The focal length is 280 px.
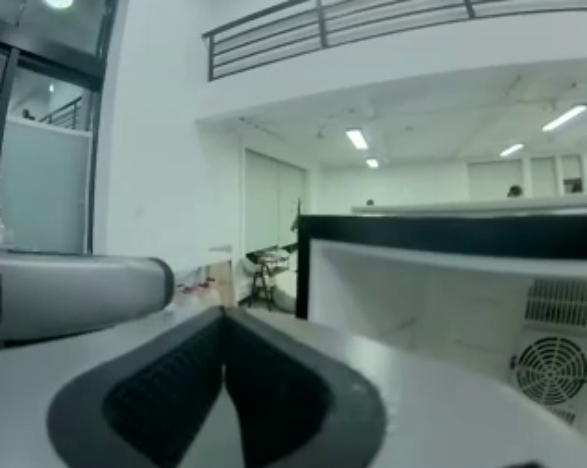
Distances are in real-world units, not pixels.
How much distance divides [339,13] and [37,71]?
10.515ft

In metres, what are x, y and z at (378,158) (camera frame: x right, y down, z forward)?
(1.843, -1.543, 5.795)

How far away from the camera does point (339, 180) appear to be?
21.329 ft

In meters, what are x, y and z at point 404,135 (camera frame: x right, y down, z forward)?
(2.000, -1.630, 4.662)

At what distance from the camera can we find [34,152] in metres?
1.66

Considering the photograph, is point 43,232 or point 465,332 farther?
point 43,232

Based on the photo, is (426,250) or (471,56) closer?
(426,250)

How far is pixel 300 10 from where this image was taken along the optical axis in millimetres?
2653

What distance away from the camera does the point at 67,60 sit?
1670 millimetres

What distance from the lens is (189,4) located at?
274.5cm

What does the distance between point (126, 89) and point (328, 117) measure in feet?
9.47

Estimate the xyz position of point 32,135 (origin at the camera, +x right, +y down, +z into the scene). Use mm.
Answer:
(-2202, -740, 1610)

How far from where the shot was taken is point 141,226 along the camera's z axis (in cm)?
253.4

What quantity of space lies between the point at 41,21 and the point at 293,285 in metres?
4.72

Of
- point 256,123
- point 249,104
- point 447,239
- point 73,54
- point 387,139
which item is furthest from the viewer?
point 387,139

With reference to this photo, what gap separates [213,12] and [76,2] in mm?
2068

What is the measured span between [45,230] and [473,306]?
2819mm

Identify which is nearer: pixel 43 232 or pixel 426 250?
pixel 426 250

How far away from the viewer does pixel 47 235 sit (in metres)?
1.89

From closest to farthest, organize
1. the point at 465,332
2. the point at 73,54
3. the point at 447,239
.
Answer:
the point at 447,239, the point at 465,332, the point at 73,54

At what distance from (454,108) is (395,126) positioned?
3.290ft

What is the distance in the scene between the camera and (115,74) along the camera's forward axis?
2012 mm

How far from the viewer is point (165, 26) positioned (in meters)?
2.44
